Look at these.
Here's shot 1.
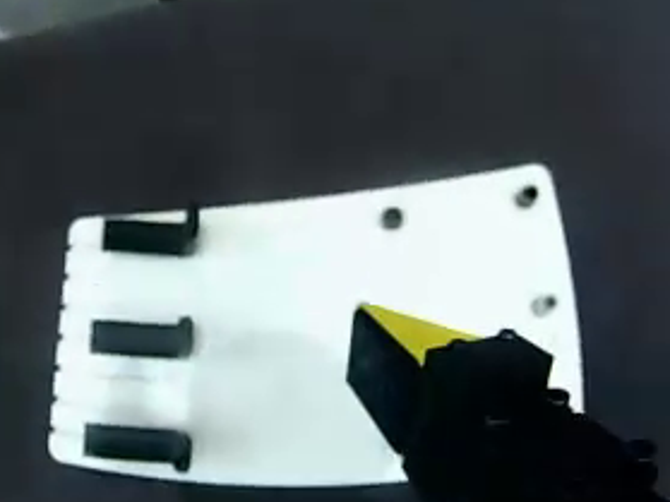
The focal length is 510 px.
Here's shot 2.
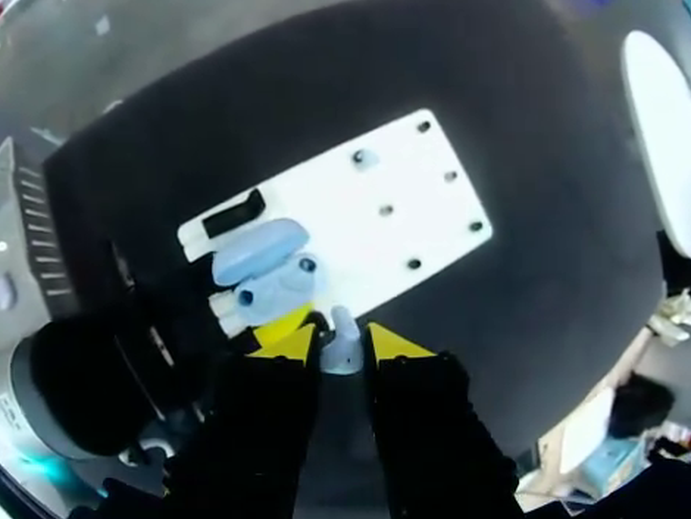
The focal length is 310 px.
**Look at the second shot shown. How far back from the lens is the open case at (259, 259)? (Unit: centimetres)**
13.5 centimetres.

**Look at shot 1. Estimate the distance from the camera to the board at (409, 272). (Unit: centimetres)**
27.3 centimetres.

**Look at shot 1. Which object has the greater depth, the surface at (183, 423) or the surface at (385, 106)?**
The surface at (385, 106).

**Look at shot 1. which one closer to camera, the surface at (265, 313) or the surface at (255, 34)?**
The surface at (265, 313).

